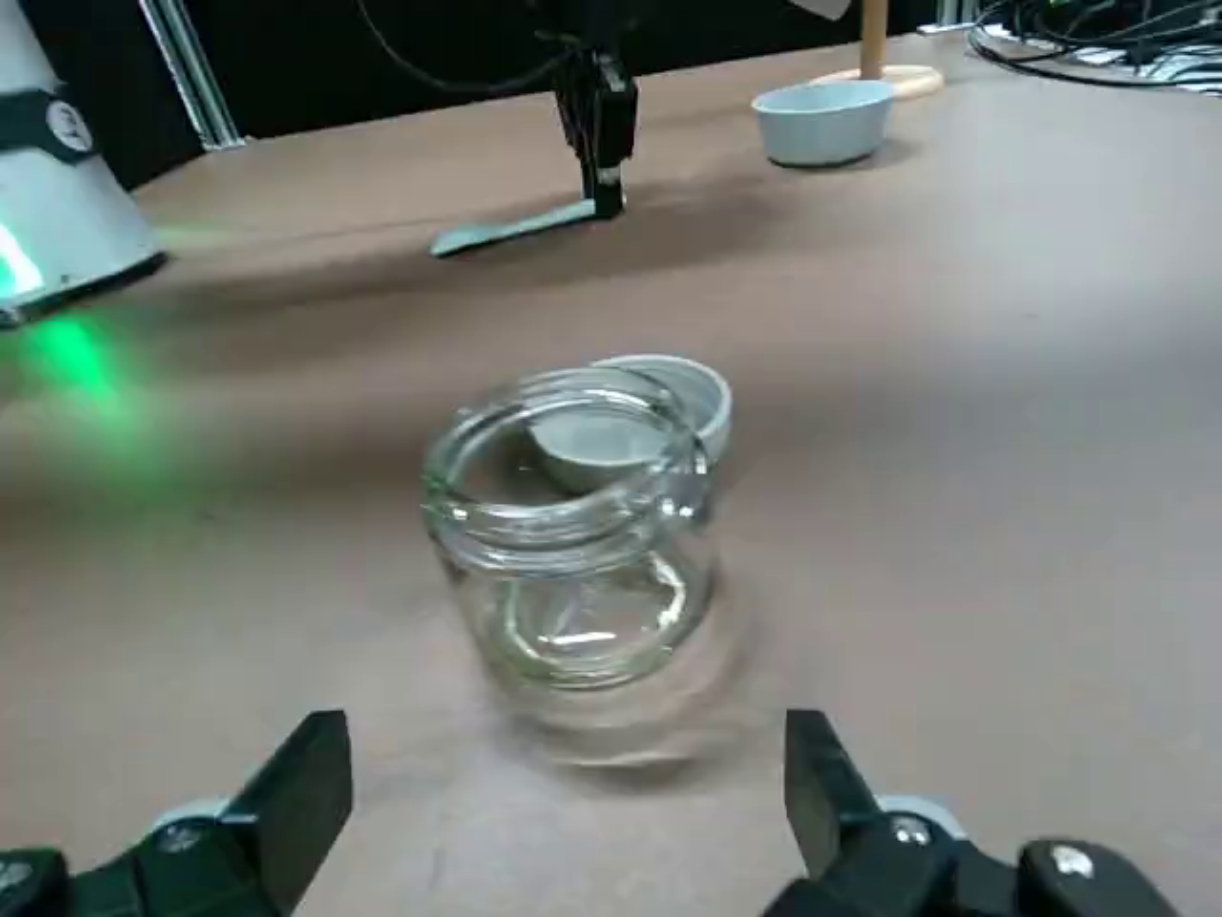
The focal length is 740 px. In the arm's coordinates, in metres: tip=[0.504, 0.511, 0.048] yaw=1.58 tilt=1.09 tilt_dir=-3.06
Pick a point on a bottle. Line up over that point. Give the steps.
Bottle: pixel (575, 537)
Where the gripper would land: (607, 842)
Gap right in the image ≈ -0.001 m
Gap up in the image ≈ 0.061 m
Image right, in the arm's axes = (cos(yaw), sin(yaw)) = (cos(1.58), sin(1.58)) = (-0.009, 1.000)
Image up, in the arm's axes = (-sin(yaw), cos(yaw)) = (-1.000, -0.009)
Move = gap right × image right + gap up × image up = -0.001 × (-0.009, 1.000) + 0.061 × (-1.000, -0.009) = (-0.061, -0.002) m
Goal = tip + move = (0.504, 0.511) + (-0.061, -0.002) = (0.443, 0.509) m
Length of the move = √((-0.061)² + (-0.002)²) = 0.061 m
Lined up before the move (within 0.02 m)? 0.061 ≥ 0.02, so no
